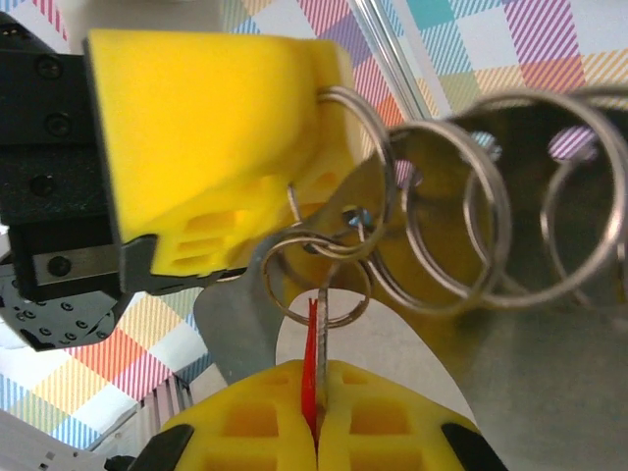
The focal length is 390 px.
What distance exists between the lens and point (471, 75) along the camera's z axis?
2.137 feet

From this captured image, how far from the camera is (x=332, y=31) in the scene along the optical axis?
0.708m

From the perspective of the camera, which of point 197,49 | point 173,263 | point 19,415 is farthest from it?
point 19,415

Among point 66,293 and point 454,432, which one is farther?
point 66,293

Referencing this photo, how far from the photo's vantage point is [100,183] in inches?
4.28

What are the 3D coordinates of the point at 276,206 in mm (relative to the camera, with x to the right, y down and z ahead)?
(-5, -5, 64)

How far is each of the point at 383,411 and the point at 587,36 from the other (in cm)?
58.4

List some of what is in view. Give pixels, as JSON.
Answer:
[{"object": "keyring", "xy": [442, 211]}]

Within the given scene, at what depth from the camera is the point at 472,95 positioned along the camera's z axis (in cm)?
68.0

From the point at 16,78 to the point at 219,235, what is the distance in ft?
0.244

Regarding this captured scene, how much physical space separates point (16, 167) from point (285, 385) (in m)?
0.087

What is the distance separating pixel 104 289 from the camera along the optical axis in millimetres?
118

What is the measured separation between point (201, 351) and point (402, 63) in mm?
698

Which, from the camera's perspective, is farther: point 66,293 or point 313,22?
point 313,22

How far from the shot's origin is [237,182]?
5.5 centimetres

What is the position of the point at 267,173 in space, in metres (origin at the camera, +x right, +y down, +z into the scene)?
(-0.006, -0.009, 0.054)

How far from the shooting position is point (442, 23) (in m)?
0.627

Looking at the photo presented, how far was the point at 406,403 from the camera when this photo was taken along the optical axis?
0.229ft
